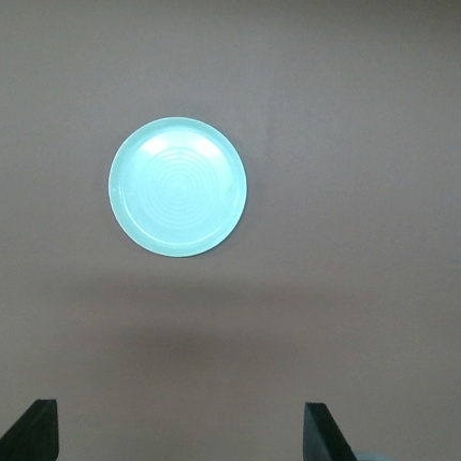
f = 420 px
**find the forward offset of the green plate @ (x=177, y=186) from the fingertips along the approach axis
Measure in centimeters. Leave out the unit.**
42.2

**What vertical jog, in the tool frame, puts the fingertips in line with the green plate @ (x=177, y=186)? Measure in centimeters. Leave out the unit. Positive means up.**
11.9

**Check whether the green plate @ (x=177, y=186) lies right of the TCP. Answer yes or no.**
No

